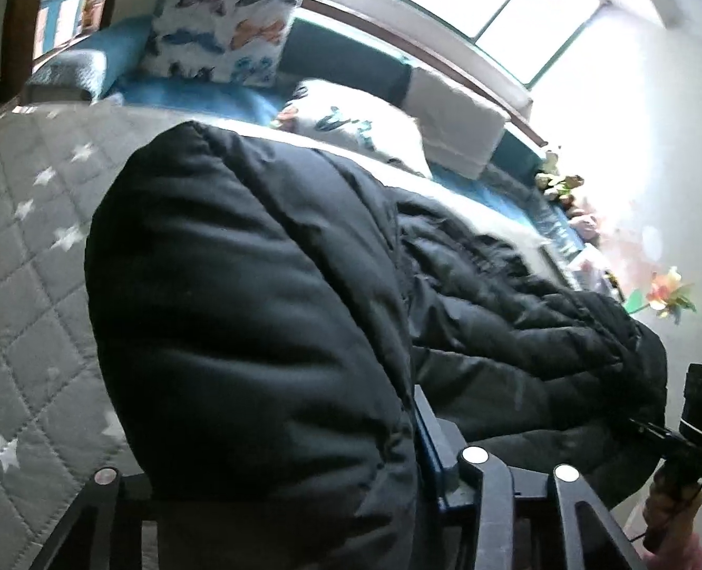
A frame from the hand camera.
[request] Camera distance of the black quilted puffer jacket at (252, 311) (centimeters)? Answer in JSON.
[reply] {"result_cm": 6.3}
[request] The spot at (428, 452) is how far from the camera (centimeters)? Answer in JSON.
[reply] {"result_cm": 7.5}
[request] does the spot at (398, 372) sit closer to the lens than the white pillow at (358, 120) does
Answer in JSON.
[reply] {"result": true}
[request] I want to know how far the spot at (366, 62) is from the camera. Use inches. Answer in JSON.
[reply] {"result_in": 45.8}
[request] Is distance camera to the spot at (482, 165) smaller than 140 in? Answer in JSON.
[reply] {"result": true}
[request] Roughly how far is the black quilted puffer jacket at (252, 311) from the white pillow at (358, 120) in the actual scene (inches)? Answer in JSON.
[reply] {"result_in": 43.1}
